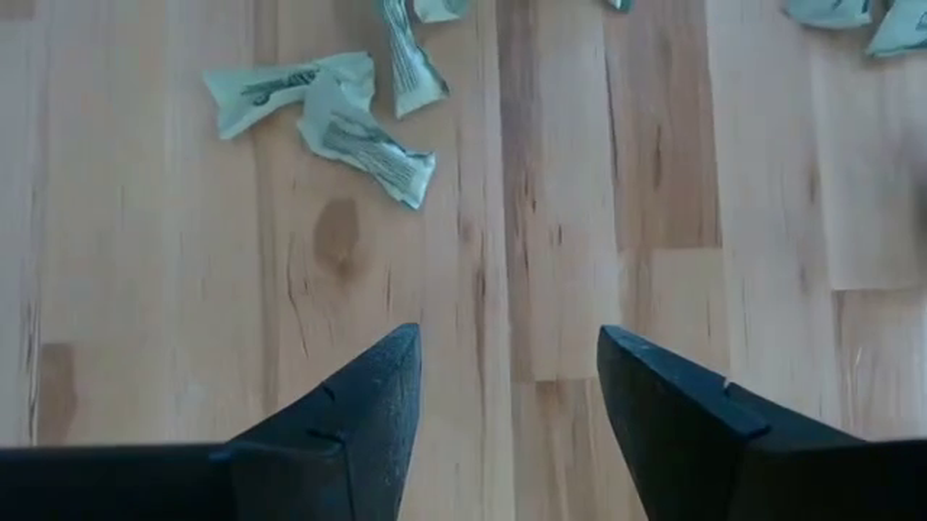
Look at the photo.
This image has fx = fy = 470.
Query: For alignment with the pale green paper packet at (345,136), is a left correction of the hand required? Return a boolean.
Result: true
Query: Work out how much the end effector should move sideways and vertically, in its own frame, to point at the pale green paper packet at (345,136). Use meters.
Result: Move 0.060 m to the left and 0.037 m up.
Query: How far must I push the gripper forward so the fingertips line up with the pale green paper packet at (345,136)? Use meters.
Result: Still 0.092 m.
